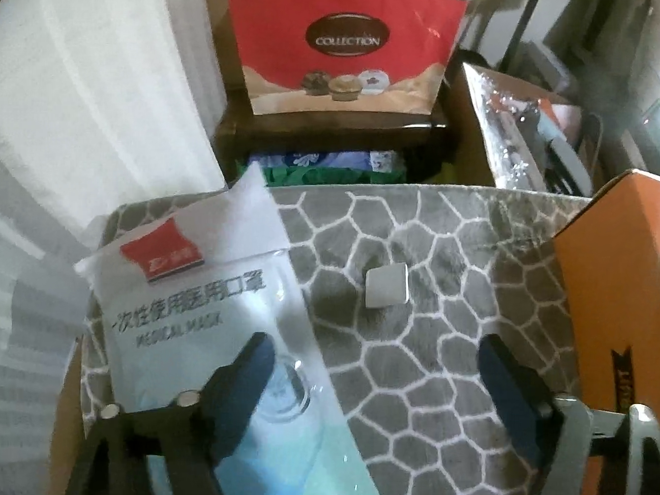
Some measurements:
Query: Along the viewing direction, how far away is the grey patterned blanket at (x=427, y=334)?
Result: 176 mm
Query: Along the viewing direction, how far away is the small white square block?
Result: 175 mm
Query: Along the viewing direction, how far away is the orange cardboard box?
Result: 134 mm
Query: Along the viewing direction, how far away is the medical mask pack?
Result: 141 mm
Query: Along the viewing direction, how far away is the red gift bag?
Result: 362 mm
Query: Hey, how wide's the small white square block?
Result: 27 mm
